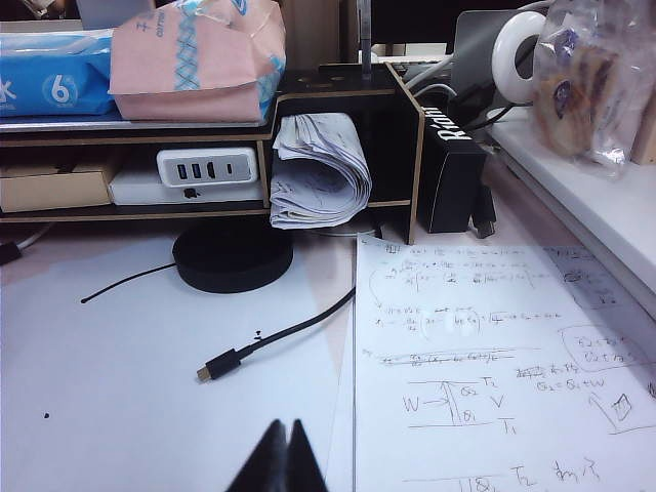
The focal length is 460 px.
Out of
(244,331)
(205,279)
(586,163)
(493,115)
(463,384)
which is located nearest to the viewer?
(463,384)

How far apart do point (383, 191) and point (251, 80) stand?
146 mm

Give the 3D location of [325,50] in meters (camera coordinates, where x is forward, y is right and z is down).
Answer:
(0.547, -0.010, -0.227)

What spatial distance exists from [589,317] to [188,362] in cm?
28.2

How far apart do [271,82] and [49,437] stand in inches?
11.03

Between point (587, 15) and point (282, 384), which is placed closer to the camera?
point (282, 384)

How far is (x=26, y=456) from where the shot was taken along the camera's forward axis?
247 mm

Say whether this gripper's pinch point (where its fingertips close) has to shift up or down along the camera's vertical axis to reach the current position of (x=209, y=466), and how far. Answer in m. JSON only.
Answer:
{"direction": "down", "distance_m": 0.078}

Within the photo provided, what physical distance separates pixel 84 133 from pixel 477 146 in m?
0.321

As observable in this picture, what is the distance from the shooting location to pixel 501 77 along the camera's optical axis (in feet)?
1.548

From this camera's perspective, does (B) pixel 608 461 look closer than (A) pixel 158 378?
Yes

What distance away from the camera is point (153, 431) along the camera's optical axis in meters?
0.261

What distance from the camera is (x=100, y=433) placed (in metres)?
0.260

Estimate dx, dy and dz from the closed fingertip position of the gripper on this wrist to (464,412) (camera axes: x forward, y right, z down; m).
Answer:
(0.173, 0.084, 0.059)

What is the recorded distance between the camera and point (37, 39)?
0.393 metres

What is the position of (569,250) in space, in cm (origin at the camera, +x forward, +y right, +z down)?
(41.2, 20.7, 0.5)

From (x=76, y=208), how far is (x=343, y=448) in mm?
301

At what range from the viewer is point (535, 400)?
27.6 centimetres

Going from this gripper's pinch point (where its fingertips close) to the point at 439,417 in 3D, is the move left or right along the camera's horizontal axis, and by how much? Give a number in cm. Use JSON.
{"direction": "right", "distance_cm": 6.9}

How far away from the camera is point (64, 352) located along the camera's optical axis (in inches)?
12.31

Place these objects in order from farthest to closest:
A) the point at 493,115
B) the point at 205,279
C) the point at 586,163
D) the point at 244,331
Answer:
the point at 493,115
the point at 586,163
the point at 205,279
the point at 244,331

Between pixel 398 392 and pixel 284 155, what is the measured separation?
0.181m

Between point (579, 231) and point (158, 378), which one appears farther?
point (579, 231)

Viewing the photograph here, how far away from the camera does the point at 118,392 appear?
284 millimetres

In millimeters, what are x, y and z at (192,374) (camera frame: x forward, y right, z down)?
(295, -89, 82)

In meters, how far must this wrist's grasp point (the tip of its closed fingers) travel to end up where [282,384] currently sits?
0.199

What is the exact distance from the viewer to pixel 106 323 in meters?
0.337
